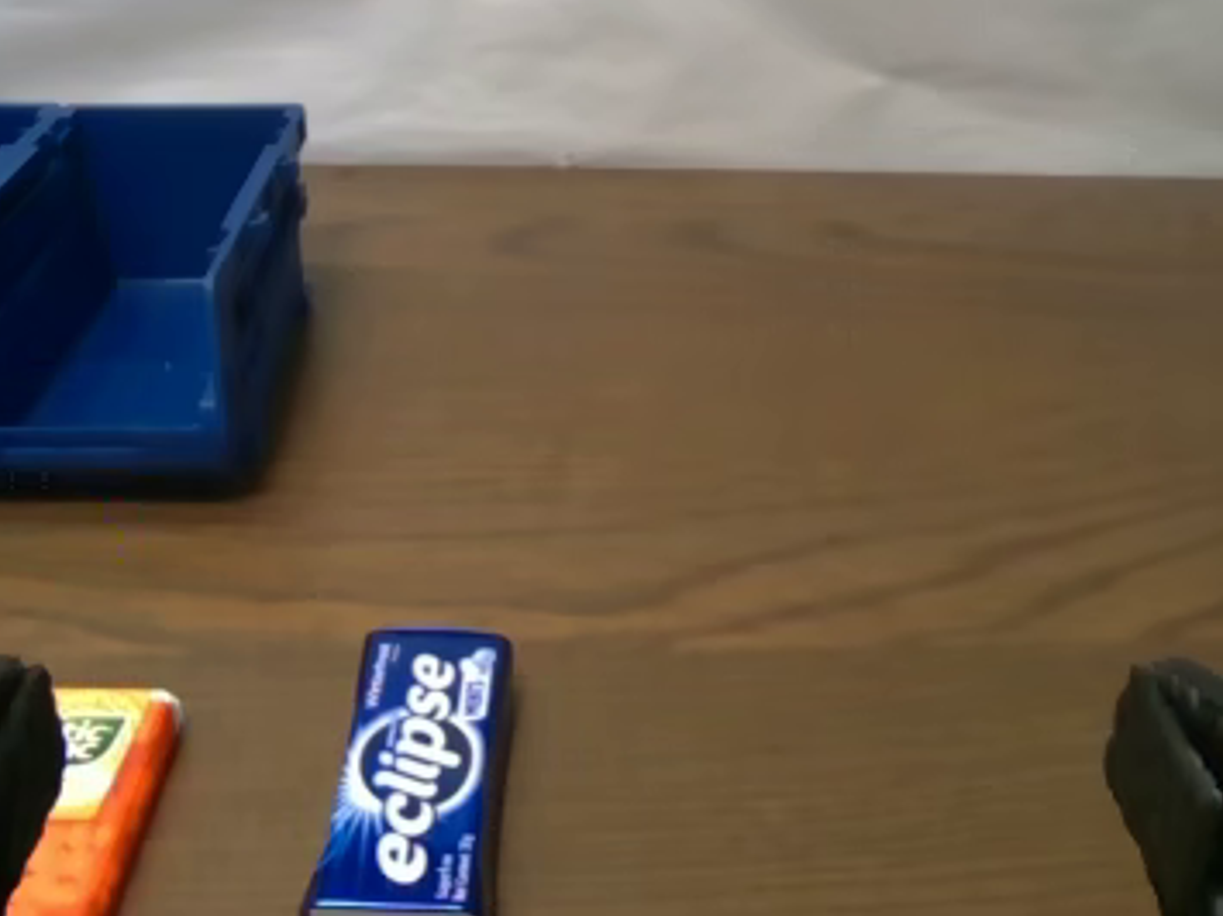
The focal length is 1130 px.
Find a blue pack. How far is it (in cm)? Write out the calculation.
Location: (411, 848)
Edge pixels: (343, 771), (498, 788)
Size in the image = √((498 − 343)² + (788 − 771)²) = 156 px
Physical size ≈ 3.6 cm
Distance = focal length × physical size / size in the image = 1130 × 3.6 / 156 = 26.1 cm
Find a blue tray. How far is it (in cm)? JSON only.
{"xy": [98, 297], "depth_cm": 47.0}
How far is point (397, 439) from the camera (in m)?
0.41
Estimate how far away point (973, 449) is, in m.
0.41
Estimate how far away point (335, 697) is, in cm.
30.7
